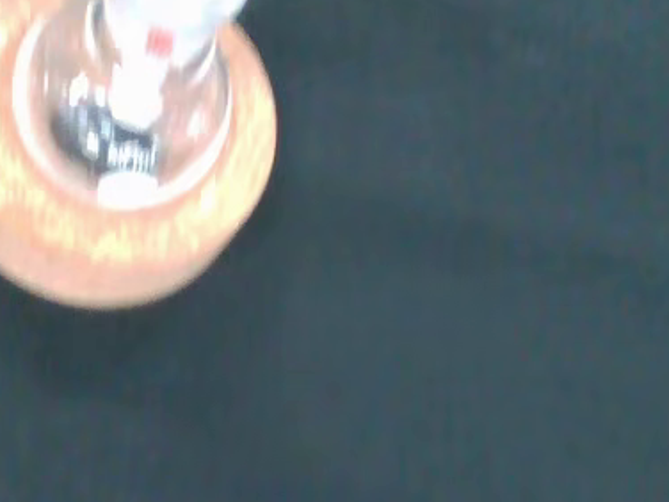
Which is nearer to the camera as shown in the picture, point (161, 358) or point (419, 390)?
point (161, 358)

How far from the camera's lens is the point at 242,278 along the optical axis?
28.2 cm

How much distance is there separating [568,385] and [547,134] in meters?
0.078

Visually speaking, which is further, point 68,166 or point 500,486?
point 500,486

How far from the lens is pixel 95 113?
23.5cm

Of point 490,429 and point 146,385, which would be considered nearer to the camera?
point 146,385

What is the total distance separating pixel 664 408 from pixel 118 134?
179 millimetres

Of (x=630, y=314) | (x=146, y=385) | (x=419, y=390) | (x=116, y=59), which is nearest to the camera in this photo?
(x=116, y=59)

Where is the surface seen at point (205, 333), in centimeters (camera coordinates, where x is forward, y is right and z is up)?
(27.4, -3.3, -2.1)

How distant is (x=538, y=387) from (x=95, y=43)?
15.5cm

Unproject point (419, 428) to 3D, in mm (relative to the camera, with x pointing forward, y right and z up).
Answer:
(288, 22, -47)

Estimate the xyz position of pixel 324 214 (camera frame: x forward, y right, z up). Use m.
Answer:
(0.298, -0.003, 0.010)

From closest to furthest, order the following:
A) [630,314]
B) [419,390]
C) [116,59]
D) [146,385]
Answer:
1. [116,59]
2. [146,385]
3. [419,390]
4. [630,314]

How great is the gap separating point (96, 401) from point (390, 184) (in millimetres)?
104

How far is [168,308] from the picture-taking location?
0.272 metres

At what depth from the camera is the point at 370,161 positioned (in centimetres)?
30.9

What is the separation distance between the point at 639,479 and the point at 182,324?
135mm

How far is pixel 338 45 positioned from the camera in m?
0.317

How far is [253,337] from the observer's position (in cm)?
27.8

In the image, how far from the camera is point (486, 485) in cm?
29.0

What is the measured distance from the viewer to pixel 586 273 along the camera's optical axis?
0.325 m

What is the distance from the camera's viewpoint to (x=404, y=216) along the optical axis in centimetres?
30.7

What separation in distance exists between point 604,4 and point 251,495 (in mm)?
203
